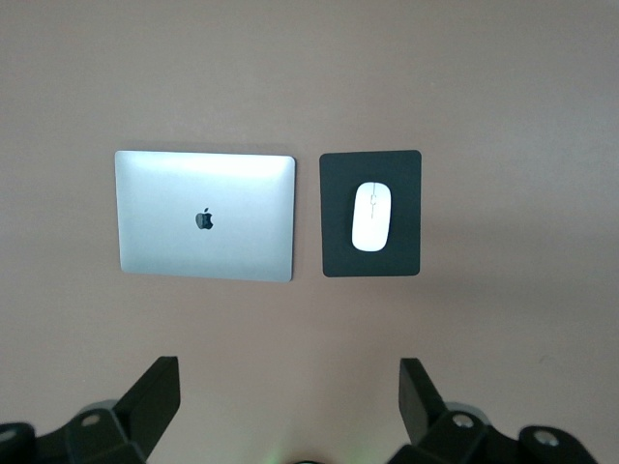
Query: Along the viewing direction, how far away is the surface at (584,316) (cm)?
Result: 63.3 cm
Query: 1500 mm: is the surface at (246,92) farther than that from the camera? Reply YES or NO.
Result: NO
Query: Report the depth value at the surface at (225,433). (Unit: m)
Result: 0.715 m
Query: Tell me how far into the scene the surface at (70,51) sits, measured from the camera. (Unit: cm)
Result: 60.8 cm
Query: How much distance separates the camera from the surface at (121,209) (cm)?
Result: 64.4 cm
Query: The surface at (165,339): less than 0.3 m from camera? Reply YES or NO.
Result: NO
